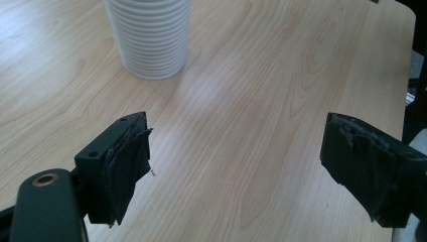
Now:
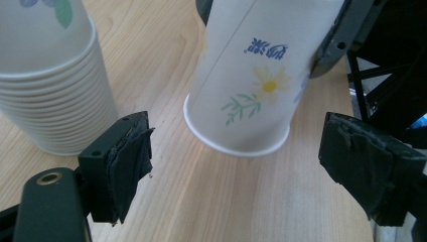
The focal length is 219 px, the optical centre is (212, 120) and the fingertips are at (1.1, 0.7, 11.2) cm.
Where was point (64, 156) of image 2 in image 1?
[143, 79]
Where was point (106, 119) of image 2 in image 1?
[180, 54]
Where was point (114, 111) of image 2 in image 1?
[185, 50]
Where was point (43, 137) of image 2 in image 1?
[131, 54]
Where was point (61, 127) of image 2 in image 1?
[147, 49]
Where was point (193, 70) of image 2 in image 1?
[254, 32]
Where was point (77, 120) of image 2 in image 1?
[160, 46]
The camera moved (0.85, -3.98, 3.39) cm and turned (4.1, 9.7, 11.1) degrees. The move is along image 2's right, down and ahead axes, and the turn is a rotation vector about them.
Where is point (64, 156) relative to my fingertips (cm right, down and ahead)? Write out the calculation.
Same point in image 1: (143, 79)
Lens distortion: small
With the camera's turn undone = (143, 79) rotated by (-4.1, -9.7, -11.1) degrees = (95, 111)
Disparity in y = 111 − 156 = -45 px
Pixels from centre = 111 − 120 = -9 px
Depth = (focal length × move down − pixels from centre × move ahead) ÷ disparity = (219 × (-3.98) − (-9) × 3.39) ÷ (-45) = (-871.62 − (-30.51)) ÷ (-45) = -841.11 ÷ (-45) = 18.7 cm
Right of the camera = (x − centre x) × depth ÷ focal length = (64 − 212) × 18.7 ÷ 219 = -12.6 cm
Down from the camera = (y − centre y) × depth ÷ focal length = (156 − 120) × 18.7 ÷ 219 = 3.1 cm
From the fingertips = (right, down, depth) − fingertips = (-12.6, 3.1, 18.7) − (1.1, 0.7, 11.2) = (-13.7, 2.4, 7.5) cm
Would closing now pinch that exact spot? no
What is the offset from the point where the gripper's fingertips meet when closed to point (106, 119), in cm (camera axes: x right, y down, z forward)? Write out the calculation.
Same point in image 1: (180, 54)
Lens distortion: small
With the camera's turn undone = (180, 54) rotated by (-4.1, -9.7, -11.1) degrees = (131, 79)
Disparity in y = 79 − 119 = -40 px
Pixels from centre = 79 − 120 = -41 px
Depth = (focal length × move down − pixels from centre × move ahead) ÷ disparity = (219 × (-3.98) − (-41) × 3.39) ÷ (-40) = (-871.62 − (-138.99)) ÷ (-40) = -732.63 ÷ (-40) = 18.3 cm
Right of the camera = (x − centre x) × depth ÷ focal length = (106 − 212) × 18.3 ÷ 219 = -8.9 cm
Down from the camera = (y − centre y) × depth ÷ focal length = (119 − 120) × 18.3 ÷ 219 = -0.1 cm
From the fingertips = (right, down, depth) − fingertips = (-8.9, -0.1, 18.3) − (1.1, 0.7, 11.2) = (-10.0, -0.8, 7.1) cm
Would closing now pinch that exact spot? no
